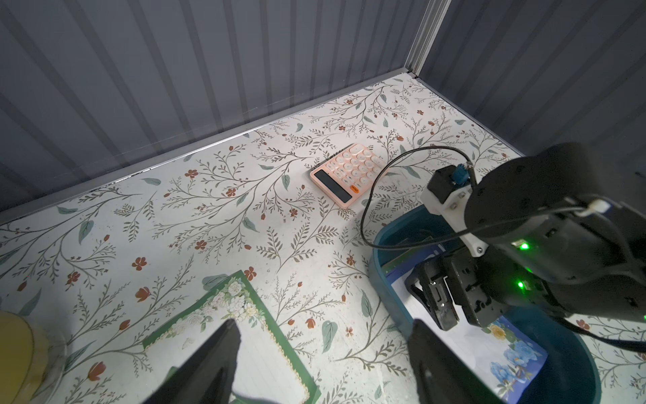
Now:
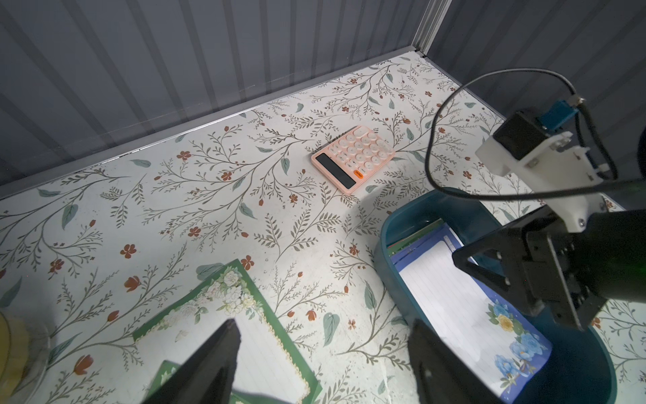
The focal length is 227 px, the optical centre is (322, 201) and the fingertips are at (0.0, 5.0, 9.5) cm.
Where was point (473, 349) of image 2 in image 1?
[468, 357]
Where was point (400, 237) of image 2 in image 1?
[393, 248]
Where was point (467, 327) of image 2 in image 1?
[459, 336]
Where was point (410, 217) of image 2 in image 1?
[403, 229]
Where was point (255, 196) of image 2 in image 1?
[258, 210]
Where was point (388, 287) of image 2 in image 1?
[382, 297]
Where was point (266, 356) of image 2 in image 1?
[268, 362]
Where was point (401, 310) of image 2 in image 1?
[394, 319]
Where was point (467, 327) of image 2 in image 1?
[460, 337]
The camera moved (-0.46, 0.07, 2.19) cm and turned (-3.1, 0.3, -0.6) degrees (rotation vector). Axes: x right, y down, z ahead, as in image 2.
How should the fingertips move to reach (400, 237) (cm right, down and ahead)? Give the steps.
Match in image 1: (393, 248)
Lens distortion: small
With the camera's turn undone = (393, 248) rotated by (3.1, -0.3, 0.6) degrees = (391, 236)
Parallax in x = 391 - 400 = -9 px, too small to triangulate
Depth ≈ 32.2 cm
Right of the camera ≈ 11.0 cm
Down from the camera ≈ 4.8 cm
Offset = (right, down, depth) - fingertips = (11.0, 4.8, 32.2) - (0.0, 5.0, 9.5) = (11.0, -0.2, 22.7) cm
Between the fingers? no
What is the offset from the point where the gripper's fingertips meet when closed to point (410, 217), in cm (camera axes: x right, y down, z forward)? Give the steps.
Match in image 1: (403, 229)
Lens distortion: small
With the camera's turn undone = (403, 229) rotated by (3.1, -0.3, 0.6) degrees = (401, 217)
Parallax in x = 401 - 410 = -9 px, too small to triangulate
Depth ≈ 30.6 cm
Right of the camera ≈ 11.8 cm
Down from the camera ≈ 2.0 cm
Offset = (right, down, depth) - fingertips = (11.8, 2.0, 30.6) - (0.0, 5.0, 9.5) = (11.8, -3.0, 21.1) cm
Between the fingers? no
